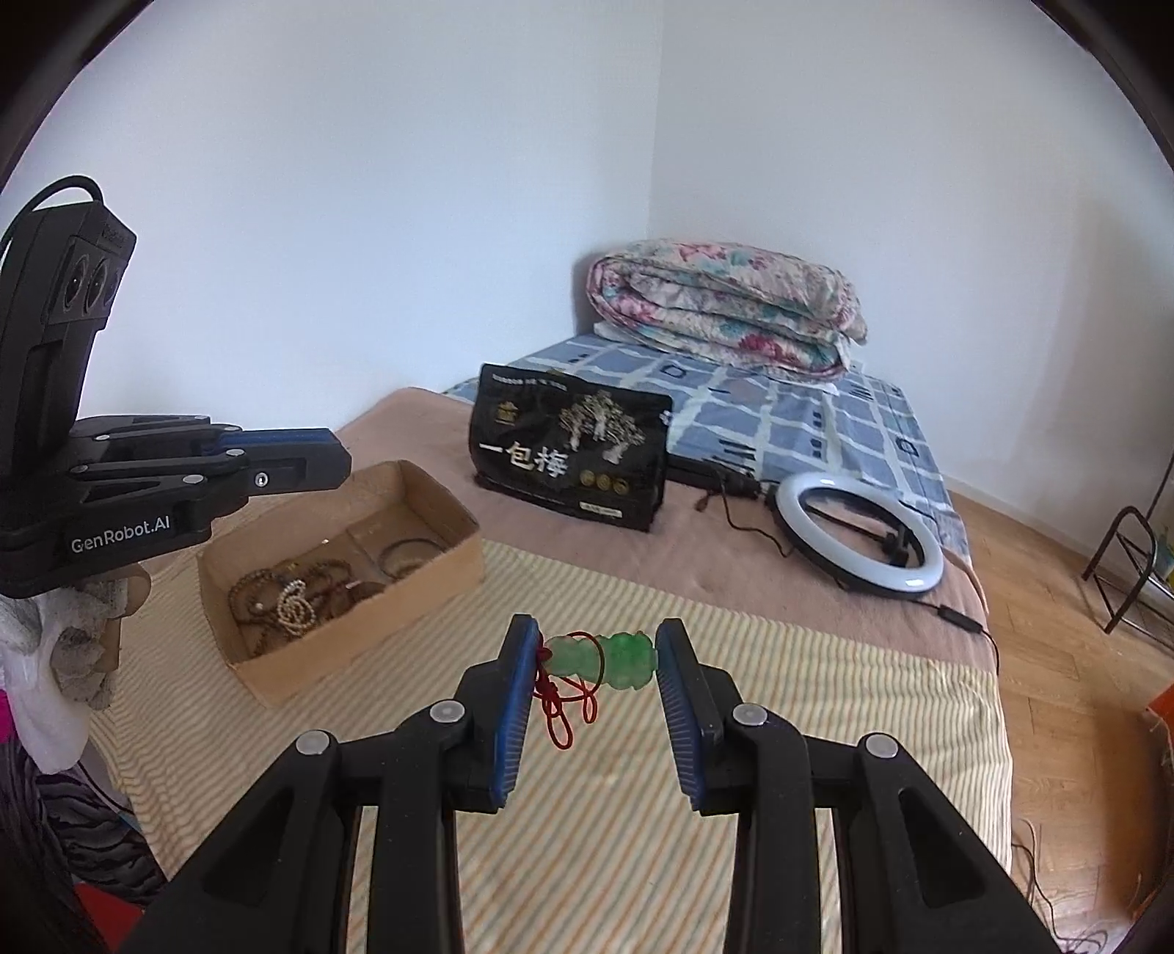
- What's the actual width across the black snack bag?
- About 151 millimetres.
- Find the real distance, not the image one, between the striped cloth at column 596, row 856 and the cardboard box at column 389, row 501.
- 419 millimetres
- Estimate how far from the lens the striped cloth is.
- It's 227 millimetres away.
- please estimate depth for the black snack bag
- 506 millimetres, roughly.
- camera to the cardboard box at column 389, row 501 distance pls
- Depth: 485 millimetres.
